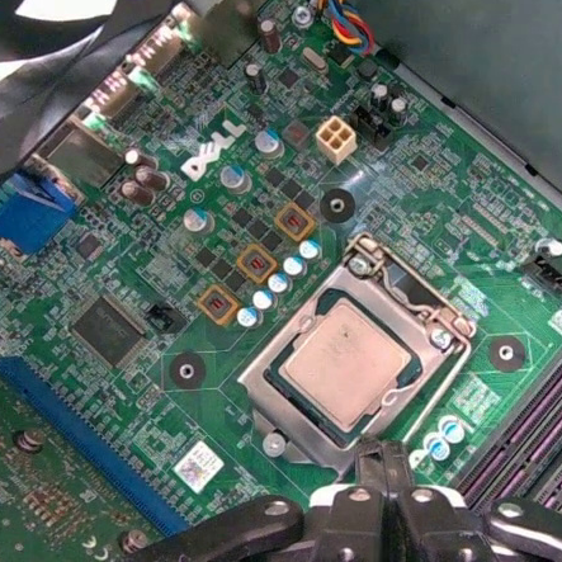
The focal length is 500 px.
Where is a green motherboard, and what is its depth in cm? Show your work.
Pixel: (434, 197)
Edge pixels: (136, 470), (433, 106)
Size in pixels = sqrt((433 - 136)**2 + (470 - 106)**2) = 470 px
Physical size ~ 16.1 cm
Depth = focal length * physical size / size in pixels = 500 * 16.1 / 470 = 17.1 cm
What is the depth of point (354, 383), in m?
0.16
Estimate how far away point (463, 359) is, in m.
0.17
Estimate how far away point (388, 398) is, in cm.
16.1
